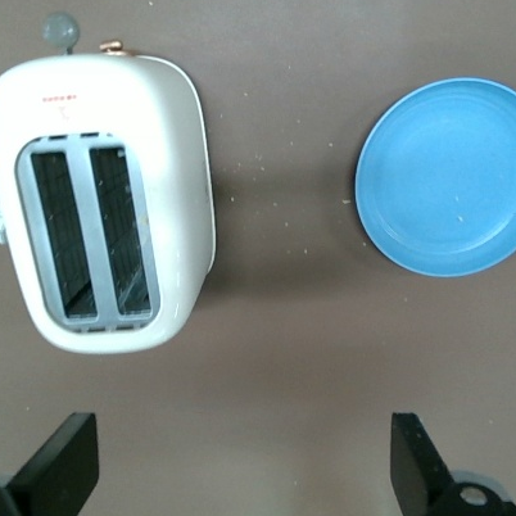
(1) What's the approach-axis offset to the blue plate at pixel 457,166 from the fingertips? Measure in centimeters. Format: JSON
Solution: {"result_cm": 35.1}
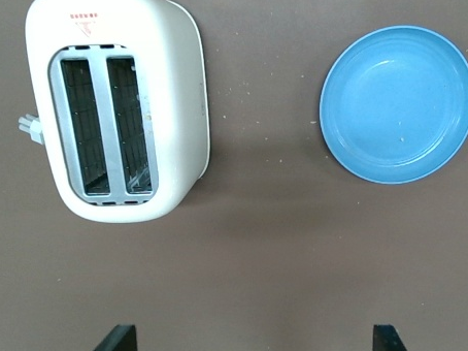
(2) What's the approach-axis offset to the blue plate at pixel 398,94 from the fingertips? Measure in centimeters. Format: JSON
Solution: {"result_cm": 36.9}
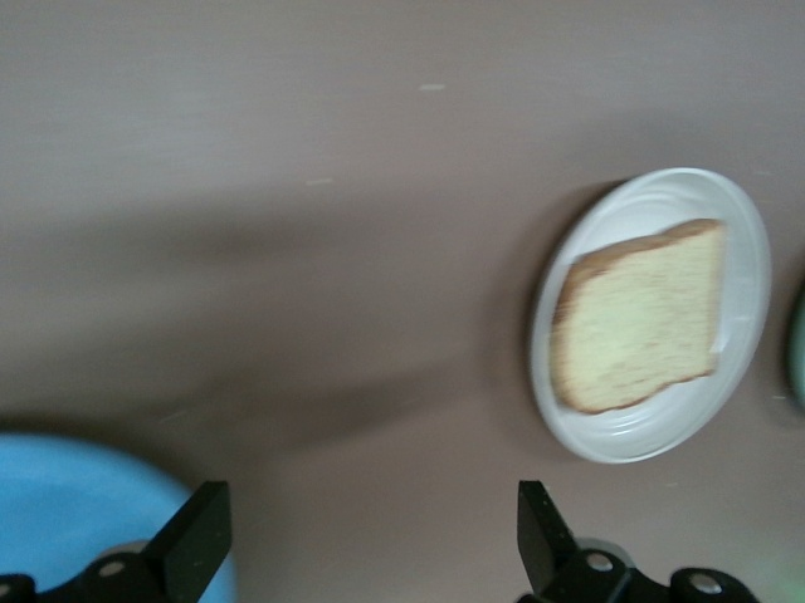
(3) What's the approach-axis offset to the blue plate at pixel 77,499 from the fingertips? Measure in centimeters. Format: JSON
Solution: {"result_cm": 5.6}
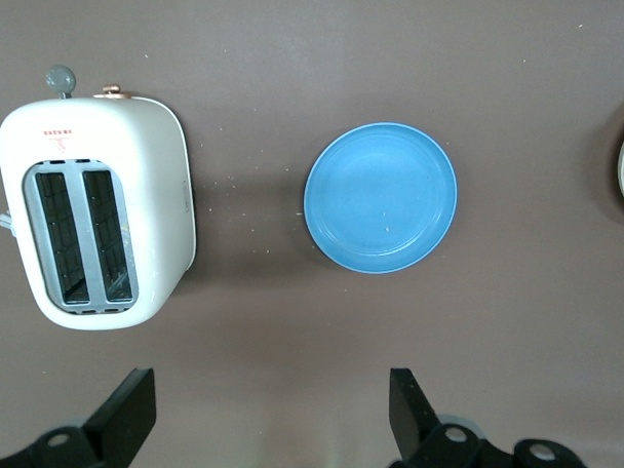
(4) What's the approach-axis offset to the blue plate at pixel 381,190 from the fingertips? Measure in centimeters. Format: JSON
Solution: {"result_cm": 37.1}
